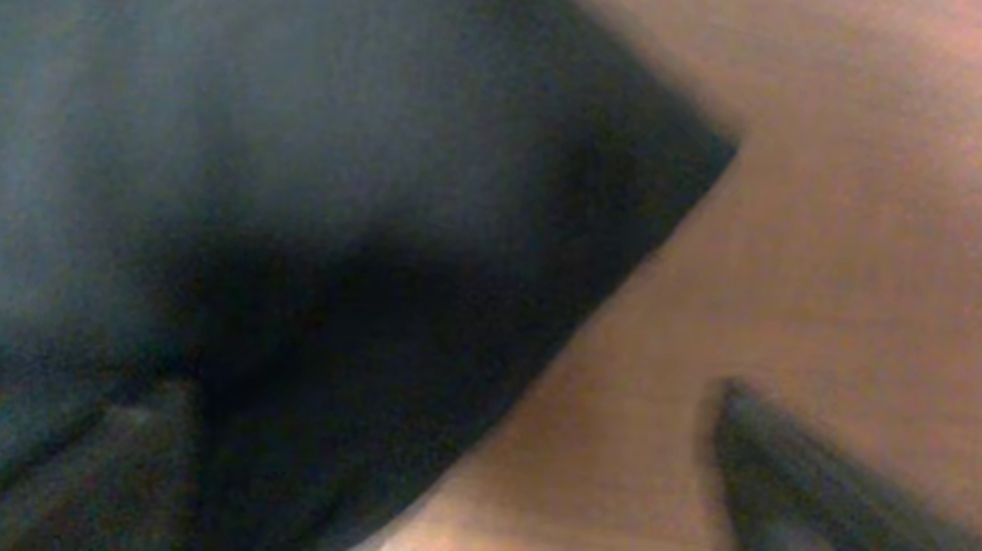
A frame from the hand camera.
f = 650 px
Tell me how to nudge the arm so it's aiming right at the black garment at x=250, y=147. No need to be exact. Answer: 4 centimeters to the left, then 3 centimeters up
Does the TCP fall short of the black garment at x=250, y=147 after 7 centimeters along its heading? (yes/no) Answer: no
